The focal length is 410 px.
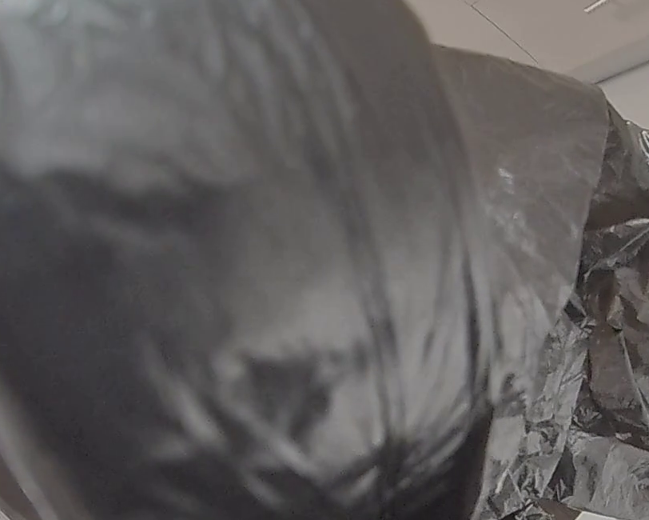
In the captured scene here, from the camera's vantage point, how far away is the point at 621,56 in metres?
0.59

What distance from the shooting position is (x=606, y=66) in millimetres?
635

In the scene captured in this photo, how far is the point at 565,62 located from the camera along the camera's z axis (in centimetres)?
63.9

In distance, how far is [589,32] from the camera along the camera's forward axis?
0.56 metres

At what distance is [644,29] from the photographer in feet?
1.64
